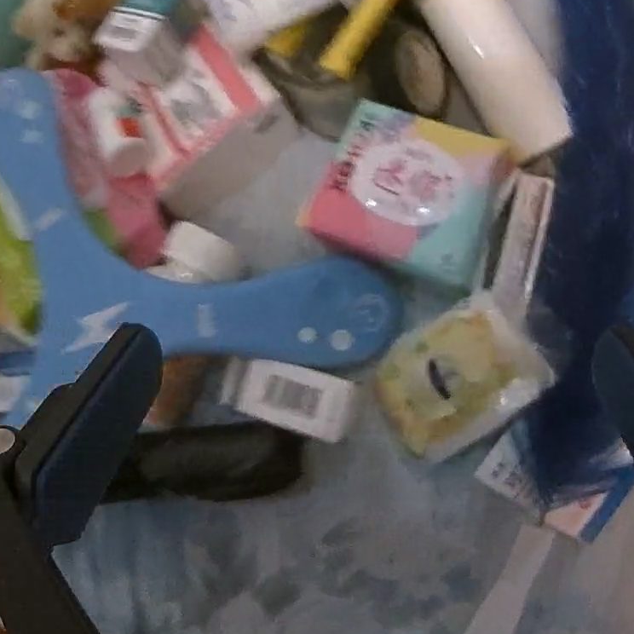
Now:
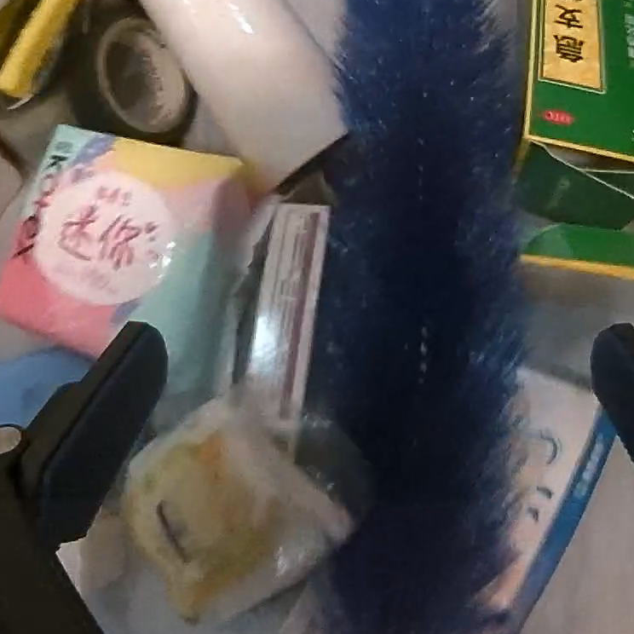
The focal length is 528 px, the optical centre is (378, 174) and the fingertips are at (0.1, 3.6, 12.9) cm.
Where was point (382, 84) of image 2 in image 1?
[592, 105]
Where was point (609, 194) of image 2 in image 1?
out of view
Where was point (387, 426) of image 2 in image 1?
[579, 322]
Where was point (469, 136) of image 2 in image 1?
out of view
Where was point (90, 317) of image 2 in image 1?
[400, 233]
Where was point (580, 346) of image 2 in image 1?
out of view
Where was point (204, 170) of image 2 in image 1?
[484, 145]
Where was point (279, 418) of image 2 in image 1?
[516, 309]
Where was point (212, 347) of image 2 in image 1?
[476, 260]
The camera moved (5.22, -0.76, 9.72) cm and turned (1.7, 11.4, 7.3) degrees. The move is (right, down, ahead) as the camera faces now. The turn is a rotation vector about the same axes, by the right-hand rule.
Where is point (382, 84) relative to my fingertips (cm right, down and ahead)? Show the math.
Same point in image 1: (592, 105)
Lens distortion: too large to triangulate
Estimated depth: about 17.8 cm
Right of the camera = (x - centre x) * depth / focal length = (382 - 378) * 17.8 / 528 = 0.1 cm
Down from the camera = (y - centre y) * depth / focal length = (84 - 174) * 17.8 / 528 = -3.0 cm
Offset = (right, down, depth) - fingertips = (0.1, -3.0, 17.8) - (0.1, 3.6, 12.9) = (0.0, -6.6, 4.9) cm
Between the fingers? no
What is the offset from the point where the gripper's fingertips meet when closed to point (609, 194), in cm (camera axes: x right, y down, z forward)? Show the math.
Same point in image 1: out of view, so can't triangulate
Estimated depth: about 15.5 cm
Right of the camera: about 7.3 cm
Down from the camera: about 0.6 cm
Offset = (right, down, depth) - fingertips = (7.3, 0.6, 15.5) - (0.1, 3.6, 12.9) = (7.2, -3.0, 2.6) cm
Between the fingers? no
